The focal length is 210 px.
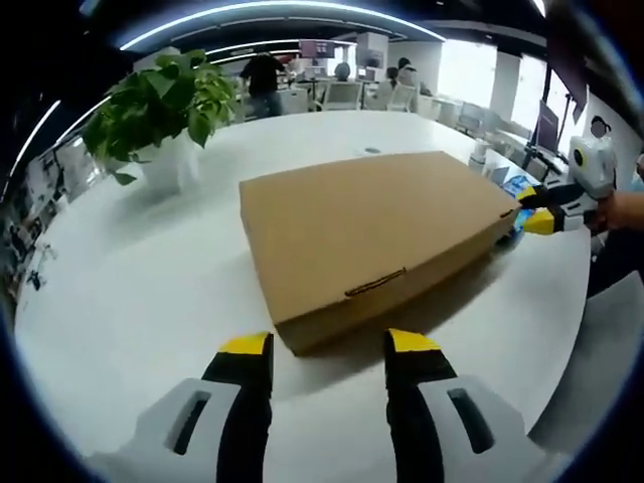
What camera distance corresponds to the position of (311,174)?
0.657 ft

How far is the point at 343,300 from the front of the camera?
109 millimetres

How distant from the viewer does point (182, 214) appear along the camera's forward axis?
30.7 centimetres

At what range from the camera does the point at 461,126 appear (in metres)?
3.314

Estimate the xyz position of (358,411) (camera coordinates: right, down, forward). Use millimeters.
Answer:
(23, 137, 128)

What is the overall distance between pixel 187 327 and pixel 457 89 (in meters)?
5.890

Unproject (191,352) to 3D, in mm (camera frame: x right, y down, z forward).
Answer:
(-134, 110, 153)

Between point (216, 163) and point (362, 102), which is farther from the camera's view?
point (362, 102)

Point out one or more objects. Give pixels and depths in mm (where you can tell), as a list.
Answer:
- shoe box [377,236]: 141 mm
- round white worktop [131,292]

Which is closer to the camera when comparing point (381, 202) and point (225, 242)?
point (381, 202)

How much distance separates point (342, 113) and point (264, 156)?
2.011 ft

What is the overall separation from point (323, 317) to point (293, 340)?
0.097ft

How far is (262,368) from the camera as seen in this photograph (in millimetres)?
72

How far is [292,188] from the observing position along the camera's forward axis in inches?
7.19

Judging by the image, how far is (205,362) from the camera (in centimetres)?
14.8

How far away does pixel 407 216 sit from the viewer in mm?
158

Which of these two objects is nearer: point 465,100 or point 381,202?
point 381,202

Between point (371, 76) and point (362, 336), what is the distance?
4088 millimetres
